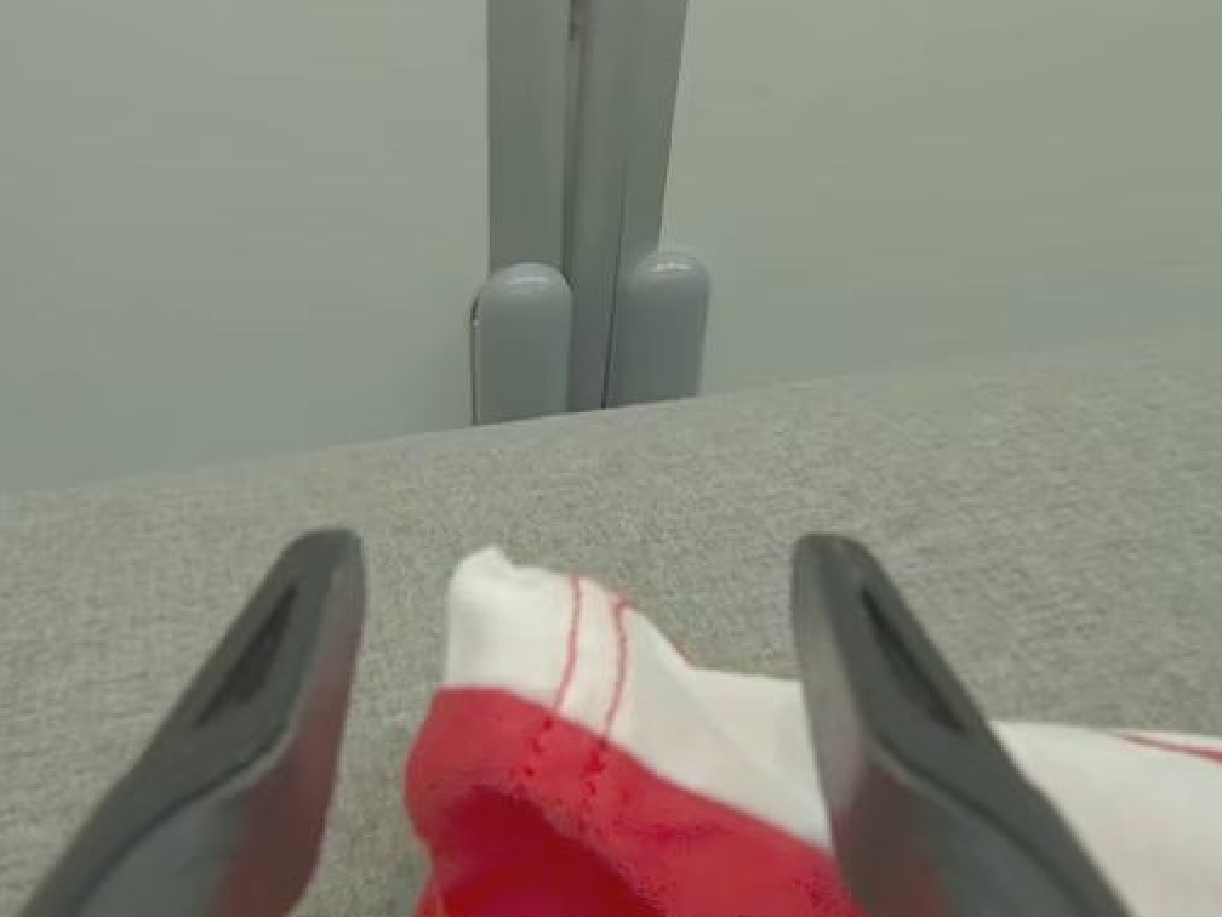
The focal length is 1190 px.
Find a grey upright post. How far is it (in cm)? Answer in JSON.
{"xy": [609, 37], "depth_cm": 43.5}
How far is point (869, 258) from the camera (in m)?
0.53
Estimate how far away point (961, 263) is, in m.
0.54
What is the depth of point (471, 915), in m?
0.12
